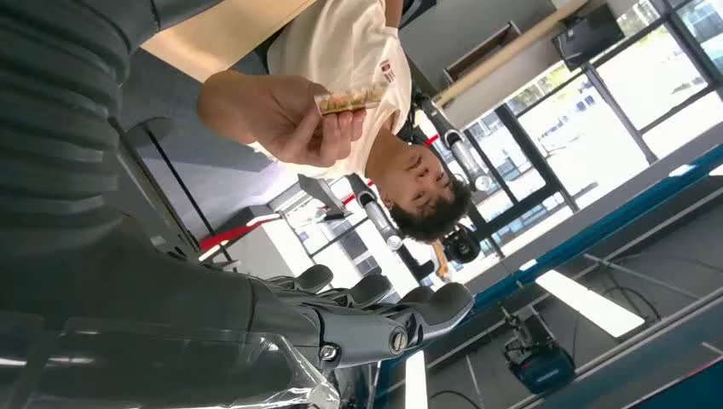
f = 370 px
What's the z-distance of the point at [530, 380] from the camera? No need to be exact.
6 feet
4 feet — is the point at [502, 93] closer than that to the camera? Return a boolean.
false
Can you tell me whether the point at [494, 96] or the point at [378, 135] is closer to the camera?
the point at [378, 135]
What distance is the point at [543, 53] from the camera at? No need to be exact.
9 feet
